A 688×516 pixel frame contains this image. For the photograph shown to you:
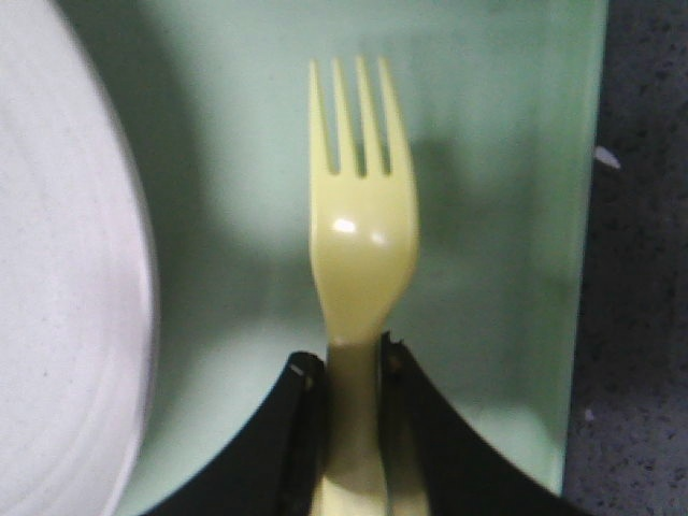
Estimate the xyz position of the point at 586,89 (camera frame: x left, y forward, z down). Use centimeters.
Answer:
(-5.7, 12.4, -3.6)

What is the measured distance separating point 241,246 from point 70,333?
5.4cm

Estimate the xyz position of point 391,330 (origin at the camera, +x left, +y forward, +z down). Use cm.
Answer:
(-1.4, 14.4, 2.3)

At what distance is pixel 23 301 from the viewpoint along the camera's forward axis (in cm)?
14.8

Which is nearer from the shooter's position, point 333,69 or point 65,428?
point 333,69

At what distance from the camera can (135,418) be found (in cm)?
12.7

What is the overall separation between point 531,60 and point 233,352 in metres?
0.108

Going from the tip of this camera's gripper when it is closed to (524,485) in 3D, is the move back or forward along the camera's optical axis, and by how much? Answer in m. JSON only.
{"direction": "back", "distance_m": 0.051}

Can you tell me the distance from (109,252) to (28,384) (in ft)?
0.165

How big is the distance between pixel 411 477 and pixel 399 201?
55mm

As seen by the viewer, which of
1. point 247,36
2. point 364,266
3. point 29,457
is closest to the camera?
point 364,266

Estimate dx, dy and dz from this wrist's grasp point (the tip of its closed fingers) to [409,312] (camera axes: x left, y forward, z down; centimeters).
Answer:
(-1.5, 2.6, -1.4)

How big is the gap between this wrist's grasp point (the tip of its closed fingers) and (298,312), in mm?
35

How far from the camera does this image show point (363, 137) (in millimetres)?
122

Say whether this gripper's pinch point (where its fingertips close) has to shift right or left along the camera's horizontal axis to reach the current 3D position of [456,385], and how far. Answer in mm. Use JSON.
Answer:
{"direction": "right", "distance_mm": 29}

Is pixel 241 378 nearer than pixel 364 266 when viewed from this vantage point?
No

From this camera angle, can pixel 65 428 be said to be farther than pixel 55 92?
Yes

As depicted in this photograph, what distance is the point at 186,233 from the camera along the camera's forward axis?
0.144 metres

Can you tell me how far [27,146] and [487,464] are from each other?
0.134 metres

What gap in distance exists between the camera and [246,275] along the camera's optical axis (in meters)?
0.145

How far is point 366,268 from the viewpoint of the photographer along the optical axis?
4.35 inches

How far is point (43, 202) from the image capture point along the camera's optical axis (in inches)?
5.58

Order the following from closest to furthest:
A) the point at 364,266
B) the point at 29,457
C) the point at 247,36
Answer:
the point at 364,266, the point at 247,36, the point at 29,457

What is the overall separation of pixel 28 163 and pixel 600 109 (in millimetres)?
147

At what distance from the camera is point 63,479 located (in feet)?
0.489

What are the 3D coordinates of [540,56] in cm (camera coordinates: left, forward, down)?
(-4.8, 12.8, -4.5)

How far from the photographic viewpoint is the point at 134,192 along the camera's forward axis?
11.3 cm
